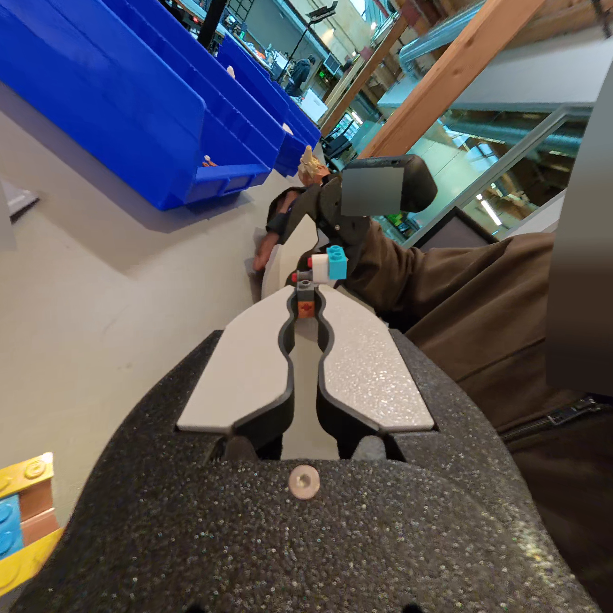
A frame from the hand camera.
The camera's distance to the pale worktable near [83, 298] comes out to 14.7 cm.
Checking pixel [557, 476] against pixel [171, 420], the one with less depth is pixel [171, 420].
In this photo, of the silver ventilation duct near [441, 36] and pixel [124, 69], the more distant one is the silver ventilation duct near [441, 36].
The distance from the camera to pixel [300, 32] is 484.6 cm.
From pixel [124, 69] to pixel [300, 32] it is 683.6 cm.
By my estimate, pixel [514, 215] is 408.7 cm from the camera.
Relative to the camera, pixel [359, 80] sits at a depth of 456.5 cm.
